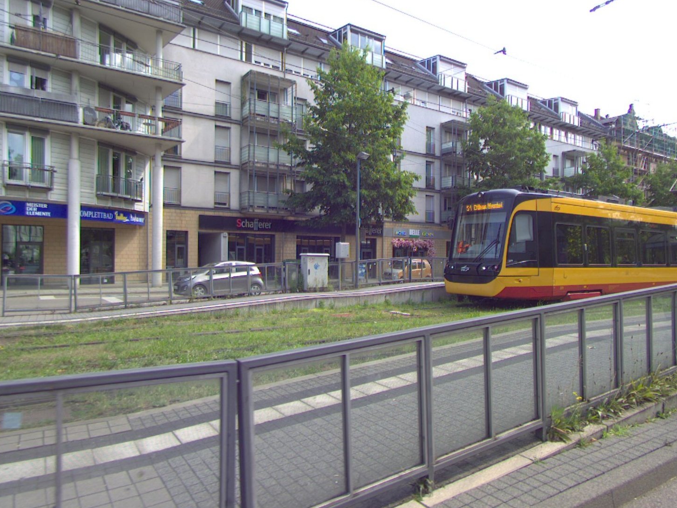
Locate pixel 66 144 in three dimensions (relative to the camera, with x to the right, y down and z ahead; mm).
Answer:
(-12616, -4865, 20661)

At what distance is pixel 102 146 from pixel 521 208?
1964 centimetres

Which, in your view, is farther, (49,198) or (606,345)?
(49,198)

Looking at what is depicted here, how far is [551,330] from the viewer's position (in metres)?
7.07

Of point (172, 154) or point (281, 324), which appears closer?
point (281, 324)

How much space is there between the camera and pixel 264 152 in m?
28.8

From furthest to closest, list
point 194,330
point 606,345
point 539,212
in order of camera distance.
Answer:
point 539,212 → point 194,330 → point 606,345

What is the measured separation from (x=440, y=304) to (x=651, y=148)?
63.5 m

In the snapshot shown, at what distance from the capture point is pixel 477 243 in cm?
1442

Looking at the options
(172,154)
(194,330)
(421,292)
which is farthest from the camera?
(172,154)

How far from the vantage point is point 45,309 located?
35.5ft

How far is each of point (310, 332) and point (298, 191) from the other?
21158mm

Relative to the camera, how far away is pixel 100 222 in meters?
24.6

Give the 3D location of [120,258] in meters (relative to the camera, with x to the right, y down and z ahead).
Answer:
(-12.17, 0.27, 25.03)

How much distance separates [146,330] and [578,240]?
1320cm

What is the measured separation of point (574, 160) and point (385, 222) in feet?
93.5

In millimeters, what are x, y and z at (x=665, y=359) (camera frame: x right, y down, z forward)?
(3310, 1027, 4865)

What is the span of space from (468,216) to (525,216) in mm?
1730

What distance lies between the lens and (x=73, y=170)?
20.4m

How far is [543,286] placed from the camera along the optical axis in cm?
1395

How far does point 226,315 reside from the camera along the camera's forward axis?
1061cm

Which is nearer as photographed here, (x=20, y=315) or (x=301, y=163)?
(x=20, y=315)

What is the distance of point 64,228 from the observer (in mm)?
23450
